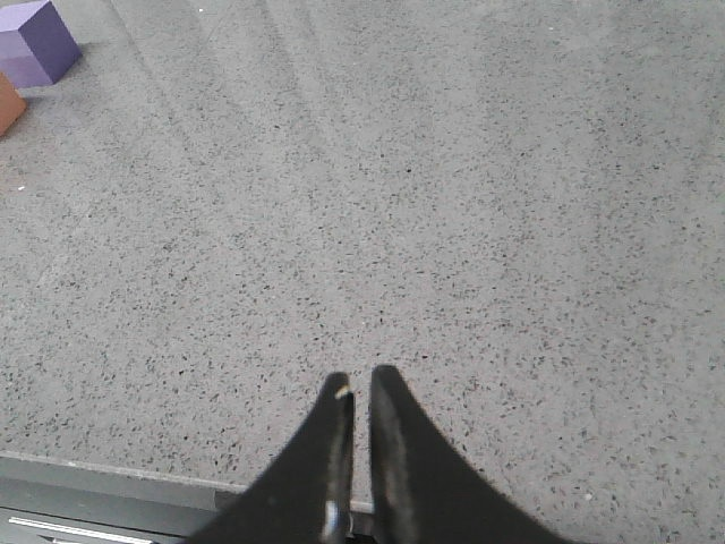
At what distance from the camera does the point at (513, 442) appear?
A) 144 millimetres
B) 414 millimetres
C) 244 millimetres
C

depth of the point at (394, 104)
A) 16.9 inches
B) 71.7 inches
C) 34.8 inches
A

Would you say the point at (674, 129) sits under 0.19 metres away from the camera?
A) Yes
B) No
B

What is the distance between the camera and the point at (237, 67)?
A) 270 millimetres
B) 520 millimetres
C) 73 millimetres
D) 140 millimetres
B

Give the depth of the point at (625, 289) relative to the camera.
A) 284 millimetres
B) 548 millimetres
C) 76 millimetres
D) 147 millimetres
A

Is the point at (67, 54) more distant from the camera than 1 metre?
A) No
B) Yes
A

